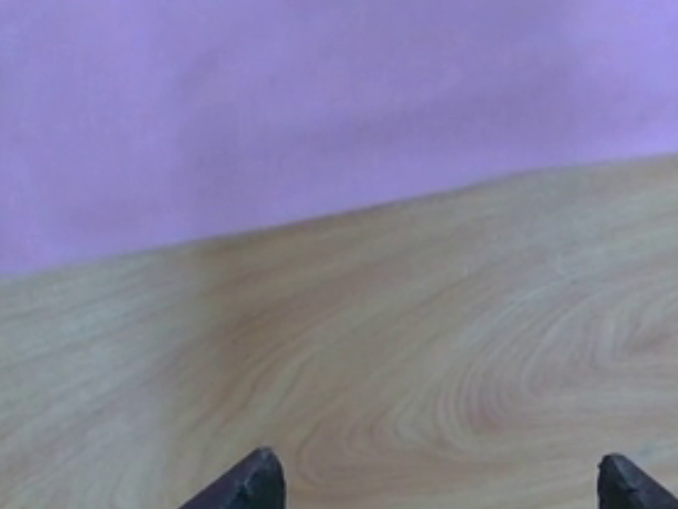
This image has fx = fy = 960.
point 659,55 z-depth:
264 mm.
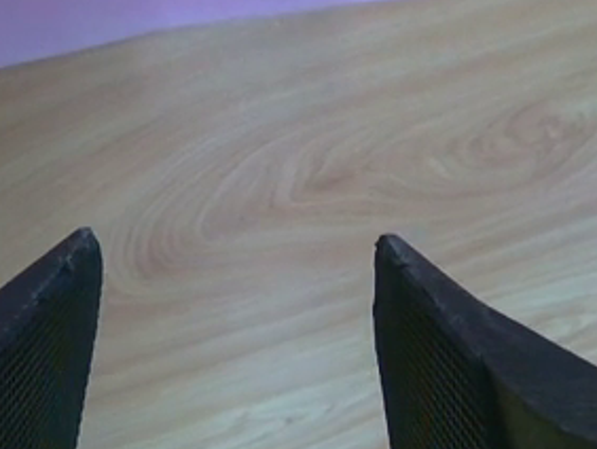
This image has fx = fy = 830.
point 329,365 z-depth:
281 mm.
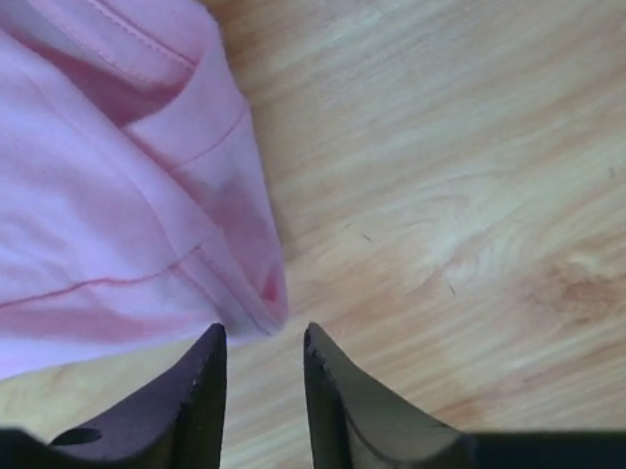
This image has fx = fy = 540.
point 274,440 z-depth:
227 mm.
